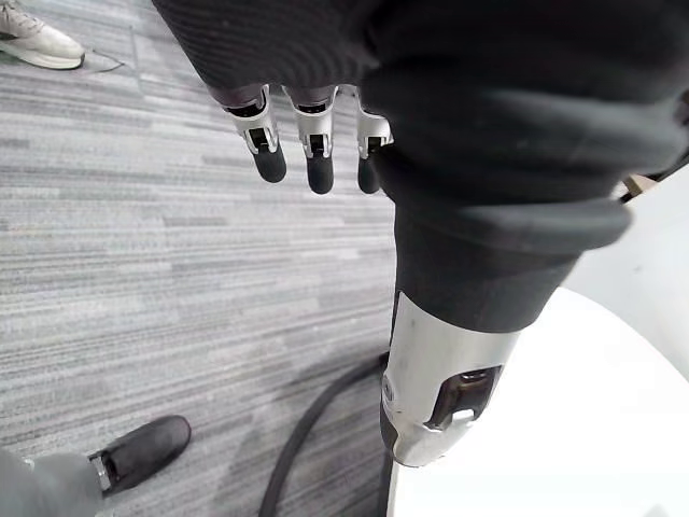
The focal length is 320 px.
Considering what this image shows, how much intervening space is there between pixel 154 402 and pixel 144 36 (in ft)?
3.46

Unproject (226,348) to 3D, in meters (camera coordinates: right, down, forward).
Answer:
(-0.246, 0.153, 0.630)

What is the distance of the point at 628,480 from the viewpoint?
1.362ft

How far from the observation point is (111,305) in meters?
0.58

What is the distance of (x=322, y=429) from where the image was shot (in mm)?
634

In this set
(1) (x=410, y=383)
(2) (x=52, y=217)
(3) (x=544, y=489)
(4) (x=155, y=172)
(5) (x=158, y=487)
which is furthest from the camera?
(4) (x=155, y=172)

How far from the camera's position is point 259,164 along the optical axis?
16.7 cm

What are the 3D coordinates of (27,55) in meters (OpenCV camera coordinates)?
(-0.772, -0.508, 0.742)

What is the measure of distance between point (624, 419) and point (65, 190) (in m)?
1.07

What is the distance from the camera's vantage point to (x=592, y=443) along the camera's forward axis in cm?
42.4

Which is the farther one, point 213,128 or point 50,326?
point 213,128

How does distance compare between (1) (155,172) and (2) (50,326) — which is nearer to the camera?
(2) (50,326)

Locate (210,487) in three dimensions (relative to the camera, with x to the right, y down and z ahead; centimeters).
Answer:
(-22.6, 34.6, 51.4)

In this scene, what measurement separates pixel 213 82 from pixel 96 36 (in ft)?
3.89

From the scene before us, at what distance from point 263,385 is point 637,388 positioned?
0.66m

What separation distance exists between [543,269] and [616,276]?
79.0cm

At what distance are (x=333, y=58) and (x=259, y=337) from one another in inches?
25.74

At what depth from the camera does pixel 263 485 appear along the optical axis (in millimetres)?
547

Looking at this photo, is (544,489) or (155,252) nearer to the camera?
(544,489)

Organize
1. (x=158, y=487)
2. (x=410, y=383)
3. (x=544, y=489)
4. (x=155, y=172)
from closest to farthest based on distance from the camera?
(x=410, y=383) → (x=544, y=489) → (x=158, y=487) → (x=155, y=172)

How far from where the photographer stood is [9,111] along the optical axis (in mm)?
672

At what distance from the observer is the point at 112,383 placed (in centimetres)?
52.3

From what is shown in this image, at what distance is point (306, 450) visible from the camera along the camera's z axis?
60.2cm
